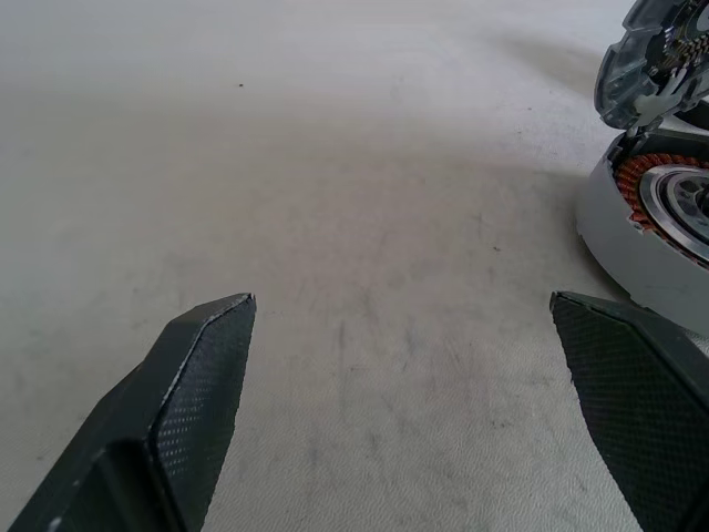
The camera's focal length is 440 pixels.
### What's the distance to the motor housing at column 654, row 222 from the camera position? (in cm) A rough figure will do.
I'd estimate 13cm.

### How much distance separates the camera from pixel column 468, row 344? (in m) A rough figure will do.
0.12m from the camera.

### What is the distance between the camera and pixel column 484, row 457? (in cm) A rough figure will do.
10cm from the camera.

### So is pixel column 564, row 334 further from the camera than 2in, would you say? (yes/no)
Yes

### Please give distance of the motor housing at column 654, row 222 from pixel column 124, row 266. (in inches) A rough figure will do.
About 6in.

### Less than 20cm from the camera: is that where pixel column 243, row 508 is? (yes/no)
Yes

